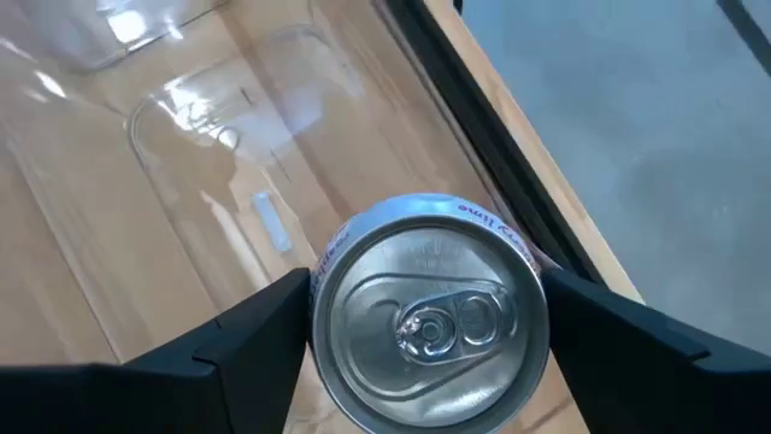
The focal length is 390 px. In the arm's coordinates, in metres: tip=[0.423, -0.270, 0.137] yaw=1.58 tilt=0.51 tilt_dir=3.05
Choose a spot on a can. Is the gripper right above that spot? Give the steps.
Can: pixel (429, 315)
Spot straight below the gripper: (431, 284)
Error right in the image ≈ -0.003 m
Error up in the image ≈ -0.007 m
Image right, in the arm's axes = (cos(yaw), sin(yaw)) = (cos(1.58), sin(1.58)) = (-0.009, 1.000)
Image up, in the arm's axes = (-sin(yaw), cos(yaw)) = (-1.000, -0.009)
Move = error right · image right + error up · image up = -0.003 · (-0.009, 1.000) + (-0.007) · (-1.000, -0.009) = (0.007, -0.003) m
Target = tip + move = (0.423, -0.270) + (0.007, -0.003) = (0.430, -0.273) m
Length of the move = √(0.007² + (-0.003)²) = 0.008 m
Lined up (within 0.02 m)? 0.008 < 0.02, so yes
